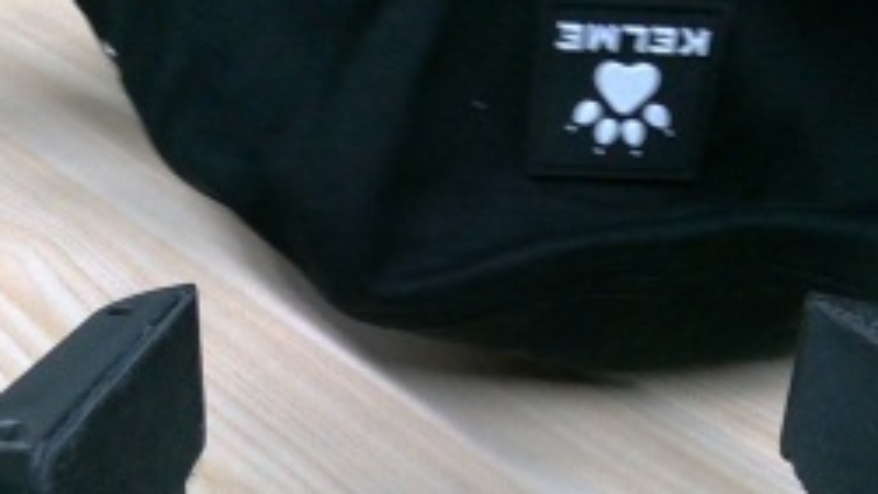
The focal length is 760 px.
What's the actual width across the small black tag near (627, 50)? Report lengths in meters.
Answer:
0.03 meters.
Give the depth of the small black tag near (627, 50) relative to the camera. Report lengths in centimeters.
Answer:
13 centimeters.
